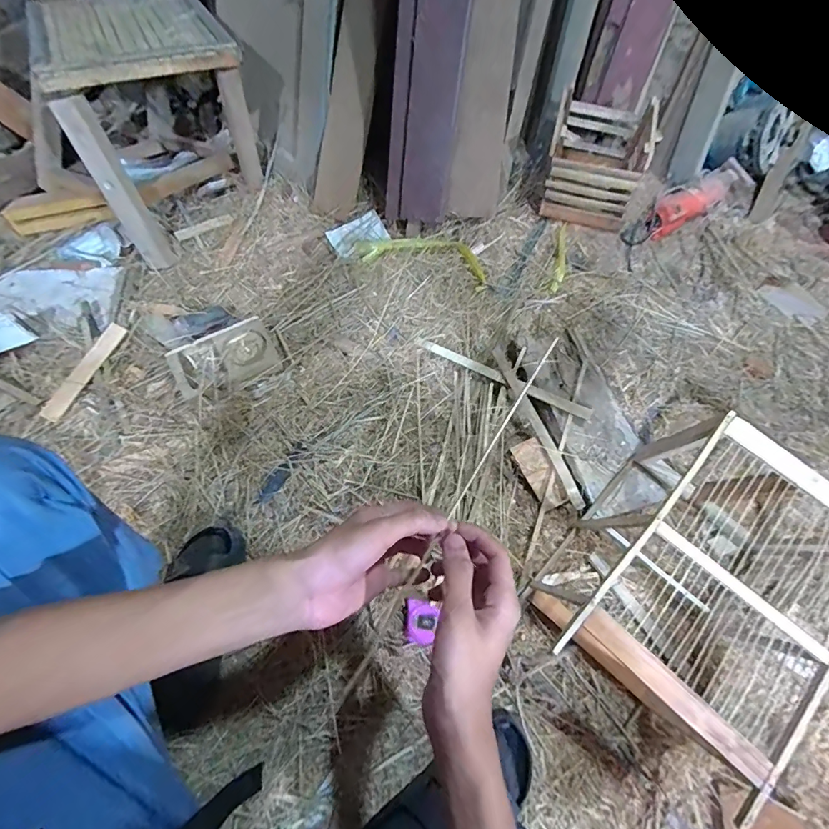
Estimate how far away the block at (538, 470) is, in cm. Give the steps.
Edges: (520, 442), (555, 508)
Physical size: about 12.7 cm
Size in pixels = sqrt((555 - 520)^2 + (508 - 442)^2) = 75 px
Focal length: about 440 px
Distance = focal length * physical size / size in pixels = 440 * 12.7 / 75 = 74.5 cm
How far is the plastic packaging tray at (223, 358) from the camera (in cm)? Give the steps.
Edges: (175, 383), (274, 341)
Physical size: about 21.5 cm
Size in pixels = sqrt((274 - 175)^2 + (383 - 341)^2) = 108 px
Distance = focal length * physical size / size in pixels = 440 * 21.5 / 108 = 87.6 cm
